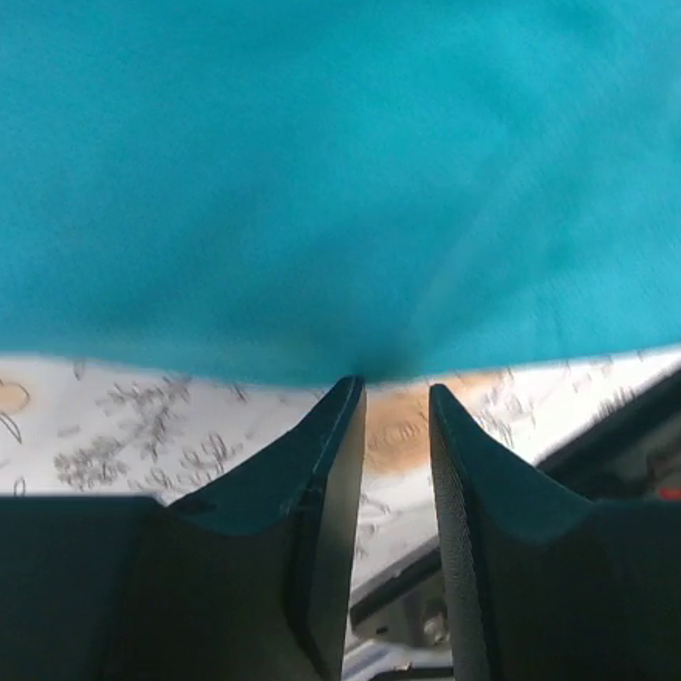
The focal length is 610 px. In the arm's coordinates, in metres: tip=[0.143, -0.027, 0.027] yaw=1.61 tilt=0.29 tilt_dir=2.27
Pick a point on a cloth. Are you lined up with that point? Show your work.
Cloth: pixel (291, 164)
Where the gripper would land: (382, 358)
Offset right in the image: about -0.017 m
Offset up in the image: about 0.055 m
Image right, in the arm's axes = (cos(yaw), sin(yaw)) = (cos(1.61), sin(1.61)) = (-0.039, 0.999)
Image up, in the arm's axes = (-sin(yaw), cos(yaw)) = (-0.999, -0.039)
Move = offset right * image right + offset up * image up = -0.017 * (-0.039, 0.999) + 0.055 * (-0.999, -0.039) = (-0.054, -0.019) m
New position = tip + move = (0.143, -0.027) + (-0.054, -0.019) = (0.089, -0.046) m
Distance to move = sqrt((-0.054)^2 + (-0.019)^2) = 0.057 m
Lined up (within 0.02 m)? 0.057 >= 0.02, so no
